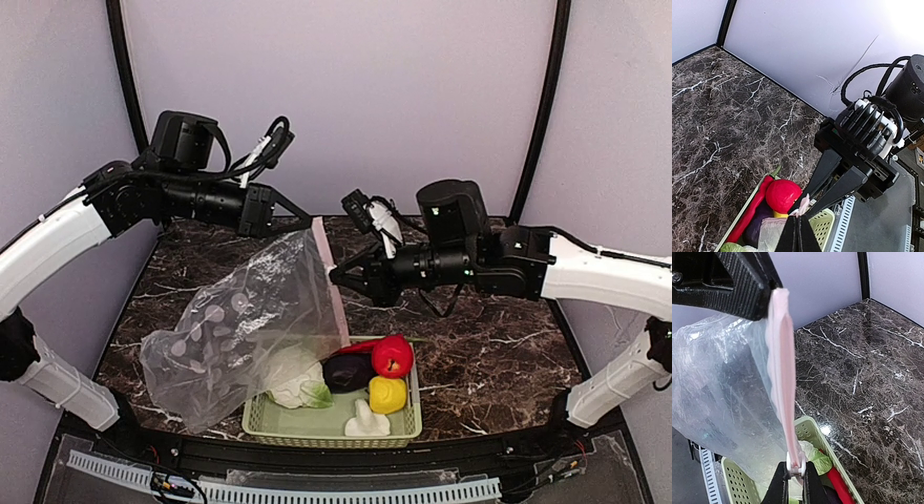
Query: Report the depth value at point (874, 447).
a) 0.341 m
b) 0.163 m
c) 0.236 m
d) 0.113 m
Result: a) 0.341 m
Query: depth of point (916, 454)
a) 0.301 m
b) 0.883 m
c) 0.516 m
Result: a) 0.301 m
Query: distance from camera to point (841, 288)?
a) 0.708 m
b) 1.300 m
Result: a) 0.708 m
Query: When you look at this picture and think about how far things are from the camera, which would you say is nearer, point (841, 478) or point (911, 364)?
a) point (911, 364)
b) point (841, 478)
Result: b) point (841, 478)
Query: Need depth of point (898, 317) from the camera.
a) 0.131 m
b) 0.357 m
c) 0.217 m
d) 0.589 m
Result: d) 0.589 m
Query: How far off is point (893, 465) from point (911, 364)?
a) 0.173 m
b) 0.292 m
Result: b) 0.292 m
Query: Quick one: depth of point (893, 465)?
a) 0.043 m
b) 0.304 m
c) 0.082 m
d) 0.158 m
Result: b) 0.304 m
